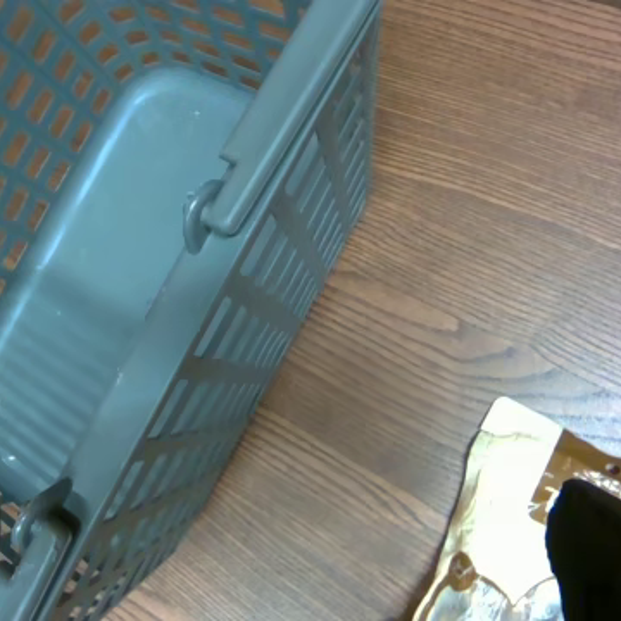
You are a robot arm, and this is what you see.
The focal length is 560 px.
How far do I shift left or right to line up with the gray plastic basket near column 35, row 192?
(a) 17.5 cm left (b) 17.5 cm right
(a) 17.5 cm left
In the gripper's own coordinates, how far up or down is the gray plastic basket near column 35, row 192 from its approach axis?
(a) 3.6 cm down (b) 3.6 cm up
(a) 3.6 cm down
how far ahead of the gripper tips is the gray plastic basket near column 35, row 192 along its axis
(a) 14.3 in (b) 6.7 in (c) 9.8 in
(a) 14.3 in
